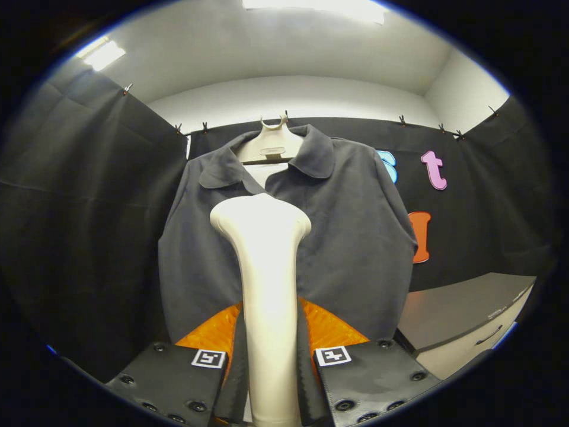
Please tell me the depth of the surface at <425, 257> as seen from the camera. ~923 mm
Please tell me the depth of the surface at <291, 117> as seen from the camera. ~1255 mm
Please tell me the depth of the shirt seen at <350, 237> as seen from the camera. ~292 mm
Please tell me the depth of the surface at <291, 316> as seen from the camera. ~104 mm
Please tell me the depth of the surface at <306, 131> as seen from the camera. ~372 mm
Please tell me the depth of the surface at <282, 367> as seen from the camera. ~75 mm
